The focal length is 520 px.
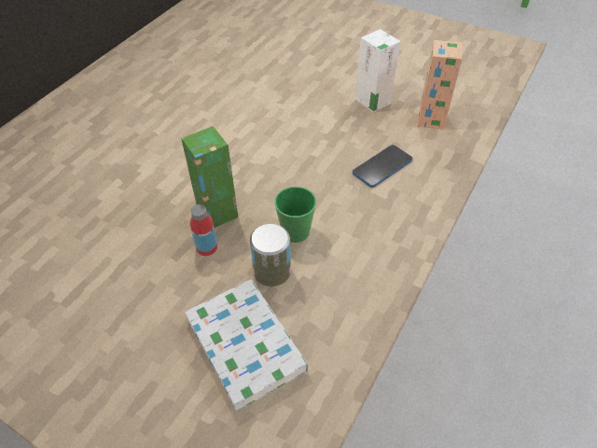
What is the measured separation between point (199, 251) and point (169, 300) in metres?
0.119

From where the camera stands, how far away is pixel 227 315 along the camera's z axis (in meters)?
0.948

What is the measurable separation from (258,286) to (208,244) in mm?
133

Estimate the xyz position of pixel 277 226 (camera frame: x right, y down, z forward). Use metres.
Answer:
(-0.040, 0.004, 0.977)

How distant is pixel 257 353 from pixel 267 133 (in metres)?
0.615

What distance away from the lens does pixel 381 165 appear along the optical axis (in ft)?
4.024

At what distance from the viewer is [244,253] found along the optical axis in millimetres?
1074

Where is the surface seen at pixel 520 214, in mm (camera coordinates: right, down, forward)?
(854, -37, 2047)

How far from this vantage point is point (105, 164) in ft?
4.093

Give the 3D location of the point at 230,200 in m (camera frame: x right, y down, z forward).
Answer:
(-0.141, -0.049, 1.086)

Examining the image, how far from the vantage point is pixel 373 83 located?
1.307 meters

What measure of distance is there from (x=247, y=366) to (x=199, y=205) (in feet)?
1.043

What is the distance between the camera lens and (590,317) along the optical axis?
175.6cm

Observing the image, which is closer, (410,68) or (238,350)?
(238,350)

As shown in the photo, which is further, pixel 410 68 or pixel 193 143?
pixel 410 68

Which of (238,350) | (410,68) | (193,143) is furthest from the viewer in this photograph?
(410,68)

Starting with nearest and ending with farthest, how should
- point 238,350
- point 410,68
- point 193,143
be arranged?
point 238,350, point 193,143, point 410,68

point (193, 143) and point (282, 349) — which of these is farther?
point (193, 143)

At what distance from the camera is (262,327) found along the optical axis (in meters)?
0.933

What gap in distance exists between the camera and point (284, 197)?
1069mm

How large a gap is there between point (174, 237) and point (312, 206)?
298 mm

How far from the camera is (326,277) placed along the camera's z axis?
1035mm

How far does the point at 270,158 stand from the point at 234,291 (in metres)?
0.401
